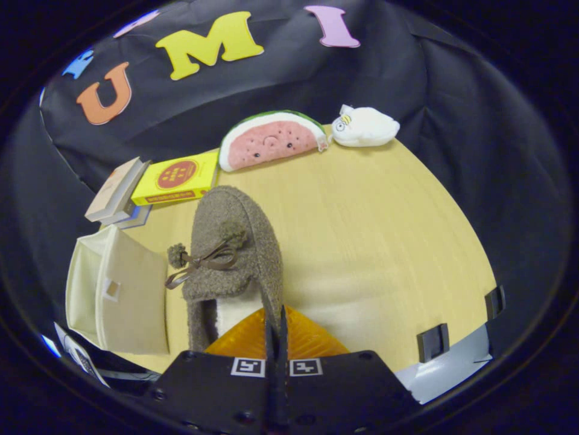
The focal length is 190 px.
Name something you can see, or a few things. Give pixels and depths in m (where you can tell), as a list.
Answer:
- cream fabric storage box (125, 293)
- grey-brown fuzzy shoe (236, 241)
- yellow box (175, 180): 0.473 m
- light wooden table (374, 241): 0.330 m
- white plush (365, 127): 0.447 m
- watermelon plush (269, 141): 0.466 m

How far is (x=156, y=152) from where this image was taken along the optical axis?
26.99 inches

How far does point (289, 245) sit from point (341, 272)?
10.9 centimetres

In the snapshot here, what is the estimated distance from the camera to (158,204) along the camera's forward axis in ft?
1.64

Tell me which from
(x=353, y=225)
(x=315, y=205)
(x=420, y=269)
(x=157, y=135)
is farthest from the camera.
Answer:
(x=157, y=135)

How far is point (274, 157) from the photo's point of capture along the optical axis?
510mm

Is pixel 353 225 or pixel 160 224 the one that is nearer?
pixel 353 225

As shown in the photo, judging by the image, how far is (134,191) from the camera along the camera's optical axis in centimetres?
44.9

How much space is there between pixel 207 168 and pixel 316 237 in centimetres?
37.9

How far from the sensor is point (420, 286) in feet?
0.82

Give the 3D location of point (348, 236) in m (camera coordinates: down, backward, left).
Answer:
(0.040, -0.345, -0.108)

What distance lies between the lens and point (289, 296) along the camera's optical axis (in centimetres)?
27.9

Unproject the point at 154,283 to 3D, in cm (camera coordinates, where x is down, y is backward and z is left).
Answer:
(14.6, -29.1, 26.5)

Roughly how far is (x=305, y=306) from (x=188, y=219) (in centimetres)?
35.6

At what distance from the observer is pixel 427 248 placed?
29.8 cm

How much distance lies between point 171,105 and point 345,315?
92.6 centimetres

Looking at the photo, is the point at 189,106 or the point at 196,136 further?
the point at 196,136

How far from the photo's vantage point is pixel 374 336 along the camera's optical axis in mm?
209
